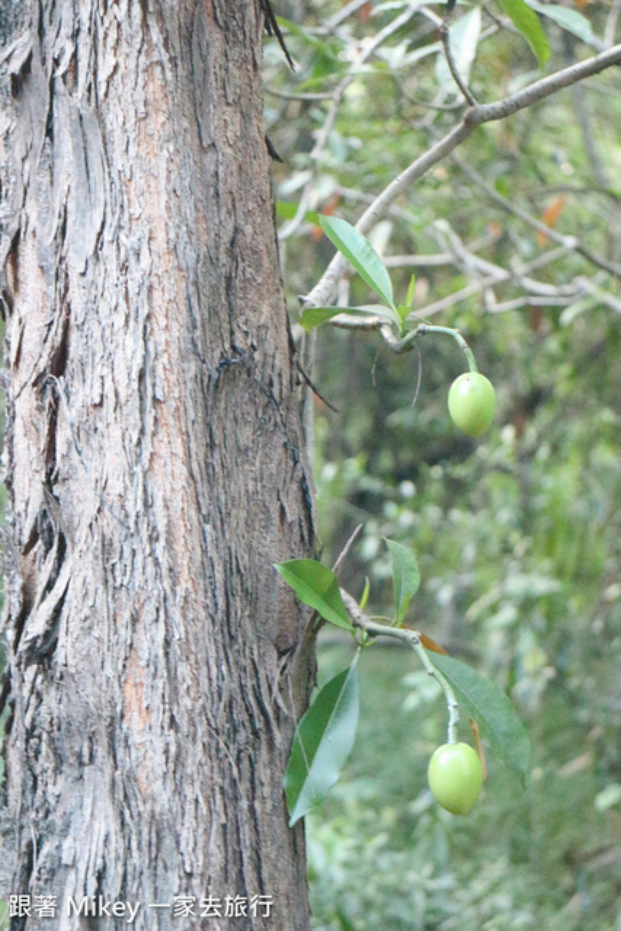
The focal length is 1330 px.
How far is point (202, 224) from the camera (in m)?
1.050
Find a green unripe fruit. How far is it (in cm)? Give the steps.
Pixel: (455, 777)
Opposite edges: (453, 744), (458, 813)
Size in the image = sqrt((458 - 453)^2 + (813 - 744)^2) = 69 px
True size: about 5.4 cm
Distance = focal length * true size / size in the image = 1330 * 5.4 / 69 = 104.1 cm
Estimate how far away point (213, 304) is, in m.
1.053
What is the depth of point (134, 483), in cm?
102.2
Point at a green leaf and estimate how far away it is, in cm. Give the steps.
Pixel: (322, 744)
Opposite edges: (291, 825), (354, 662)
Size in the image = sqrt((354 - 291)^2 + (825 - 662)^2) = 175 px
True size: about 14.1 cm
Distance = focal length * true size / size in the image = 1330 * 14.1 / 175 = 107.2 cm
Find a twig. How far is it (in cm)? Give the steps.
Pixel: (418, 649)
Opposite edges: (342, 588), (458, 722)
Size in the image = sqrt((458 - 342)^2 + (722 - 588)^2) = 177 px
True size: about 14.4 cm
Distance = focal length * true size / size in the image = 1330 * 14.4 / 177 = 108.2 cm
